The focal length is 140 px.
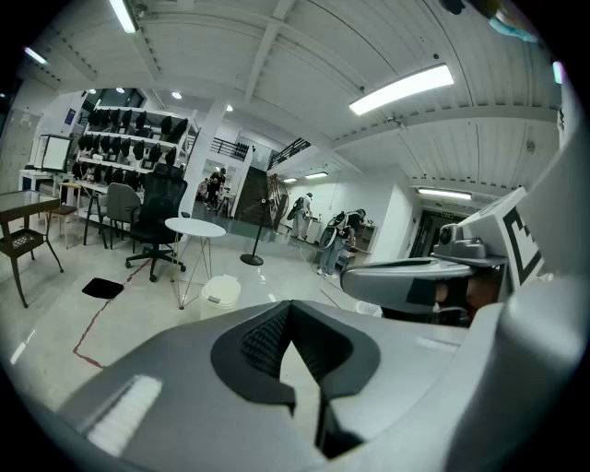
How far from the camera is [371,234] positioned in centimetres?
287.7

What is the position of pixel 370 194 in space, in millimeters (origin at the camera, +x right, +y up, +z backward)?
(1921, 999, -3139)

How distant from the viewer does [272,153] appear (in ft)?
26.932

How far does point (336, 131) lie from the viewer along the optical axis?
235.7 centimetres

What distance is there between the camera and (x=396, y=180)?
2643mm

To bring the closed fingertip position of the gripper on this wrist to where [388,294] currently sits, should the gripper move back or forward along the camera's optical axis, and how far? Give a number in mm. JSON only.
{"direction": "back", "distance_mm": 29}

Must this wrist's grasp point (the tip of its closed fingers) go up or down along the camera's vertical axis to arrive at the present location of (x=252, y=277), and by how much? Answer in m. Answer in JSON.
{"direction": "down", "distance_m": 0.542}

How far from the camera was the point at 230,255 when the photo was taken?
2.208 metres

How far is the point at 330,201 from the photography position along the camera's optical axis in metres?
4.342

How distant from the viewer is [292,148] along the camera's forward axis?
5.441m

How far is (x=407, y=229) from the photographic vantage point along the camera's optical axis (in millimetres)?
3491

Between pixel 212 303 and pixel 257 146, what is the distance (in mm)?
9462

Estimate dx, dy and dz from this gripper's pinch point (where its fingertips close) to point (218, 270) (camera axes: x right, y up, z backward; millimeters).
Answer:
(-986, -425, -1543)

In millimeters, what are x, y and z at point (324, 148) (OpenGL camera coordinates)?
(721, 1932, -2820)

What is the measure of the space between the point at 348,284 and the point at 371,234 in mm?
3242

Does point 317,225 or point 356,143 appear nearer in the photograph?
point 356,143

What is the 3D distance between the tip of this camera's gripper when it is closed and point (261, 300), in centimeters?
148.3

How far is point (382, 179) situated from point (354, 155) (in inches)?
34.90

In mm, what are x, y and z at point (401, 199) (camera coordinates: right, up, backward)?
(2711, 863, -2912)

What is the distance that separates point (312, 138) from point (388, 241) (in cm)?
299.1

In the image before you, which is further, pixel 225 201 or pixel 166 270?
pixel 225 201

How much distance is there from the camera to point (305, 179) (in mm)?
5877

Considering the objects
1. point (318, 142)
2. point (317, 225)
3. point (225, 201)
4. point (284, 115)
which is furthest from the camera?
point (317, 225)

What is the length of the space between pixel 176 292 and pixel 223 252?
50.83 inches

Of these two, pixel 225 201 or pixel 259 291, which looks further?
pixel 225 201

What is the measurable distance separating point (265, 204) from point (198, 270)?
1.346 metres

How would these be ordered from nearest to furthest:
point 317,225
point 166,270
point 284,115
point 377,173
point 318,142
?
point 166,270
point 284,115
point 318,142
point 377,173
point 317,225
